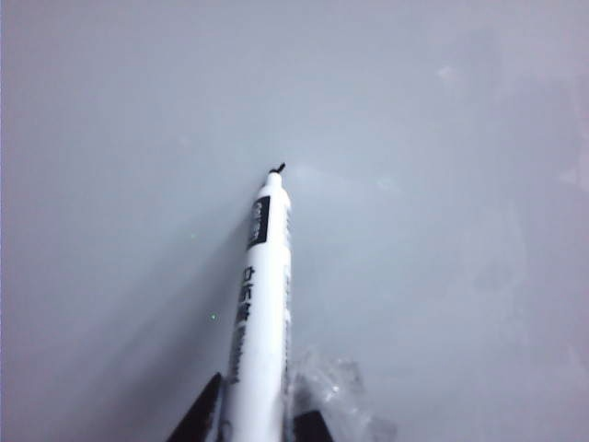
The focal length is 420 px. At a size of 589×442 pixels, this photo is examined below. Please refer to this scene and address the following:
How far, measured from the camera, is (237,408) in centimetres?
8.0
